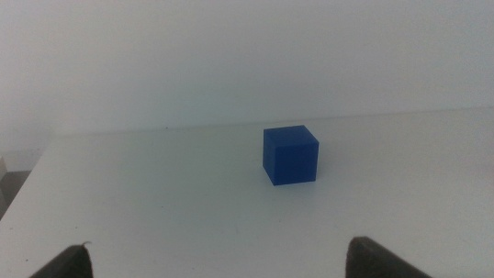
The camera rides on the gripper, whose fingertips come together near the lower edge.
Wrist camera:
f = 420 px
In a straight line, how far is the blue cube from the fingertips? Measure in mm. Return JSON.
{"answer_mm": 352}
